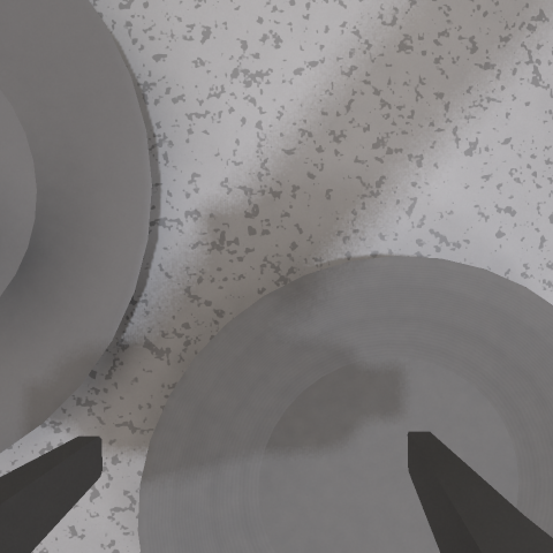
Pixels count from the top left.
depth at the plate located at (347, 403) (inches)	7.2
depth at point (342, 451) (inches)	7.3
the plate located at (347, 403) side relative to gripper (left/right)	right
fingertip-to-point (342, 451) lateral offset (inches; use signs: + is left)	-1.2
